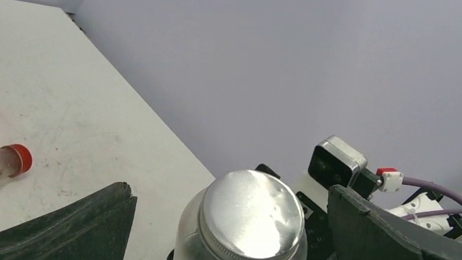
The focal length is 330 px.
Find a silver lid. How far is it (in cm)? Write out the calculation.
Pixel: (252, 218)
Opposite edges: (201, 204), (299, 237)
Size in the image = sqrt((299 - 201)**2 + (237 - 204)**2) = 103 px
Actual size ~ 5.0 cm
Distance from the camera = focal length * actual size / size in the image = 330 * 5.0 / 103 = 16.0 cm
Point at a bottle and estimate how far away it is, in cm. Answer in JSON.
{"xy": [240, 247], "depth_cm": 14.6}
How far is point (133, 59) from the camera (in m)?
0.855
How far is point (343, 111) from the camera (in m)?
0.742
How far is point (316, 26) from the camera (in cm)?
71.1
